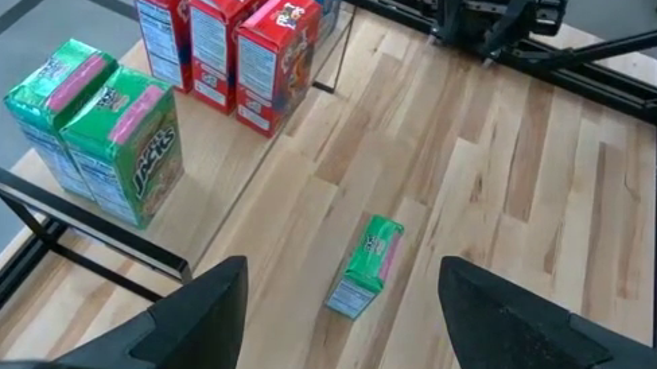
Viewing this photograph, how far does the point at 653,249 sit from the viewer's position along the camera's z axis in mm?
643

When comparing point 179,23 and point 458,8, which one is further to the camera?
point 458,8

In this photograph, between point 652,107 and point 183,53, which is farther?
point 652,107

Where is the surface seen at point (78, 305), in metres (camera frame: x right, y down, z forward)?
(-0.281, 0.135, 0.470)

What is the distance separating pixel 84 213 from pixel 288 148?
327mm

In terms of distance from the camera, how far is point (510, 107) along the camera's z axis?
748 mm

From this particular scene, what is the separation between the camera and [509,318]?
0.249ft

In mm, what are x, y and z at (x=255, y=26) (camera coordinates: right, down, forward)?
(-60, -127, 353)

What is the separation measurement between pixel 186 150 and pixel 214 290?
0.368m

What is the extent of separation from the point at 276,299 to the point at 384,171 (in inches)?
9.56

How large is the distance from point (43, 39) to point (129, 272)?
5.574 feet

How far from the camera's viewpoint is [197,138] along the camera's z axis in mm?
436

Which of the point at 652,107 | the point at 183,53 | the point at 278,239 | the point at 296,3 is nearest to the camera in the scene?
the point at 296,3

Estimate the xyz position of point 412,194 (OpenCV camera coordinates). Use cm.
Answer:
(11.8, 1.5, 62.3)

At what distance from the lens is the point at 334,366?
0.484m

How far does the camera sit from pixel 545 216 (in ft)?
2.105

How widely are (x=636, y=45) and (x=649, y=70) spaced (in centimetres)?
19.9

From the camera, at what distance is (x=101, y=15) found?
6.096 feet

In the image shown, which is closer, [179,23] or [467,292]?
[467,292]

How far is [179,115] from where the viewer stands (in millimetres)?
447

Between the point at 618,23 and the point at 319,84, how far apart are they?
2.426m

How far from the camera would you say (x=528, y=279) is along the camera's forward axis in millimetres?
582

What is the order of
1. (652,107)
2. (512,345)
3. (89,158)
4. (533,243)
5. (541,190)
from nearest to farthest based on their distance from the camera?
(512,345) < (89,158) < (533,243) < (541,190) < (652,107)
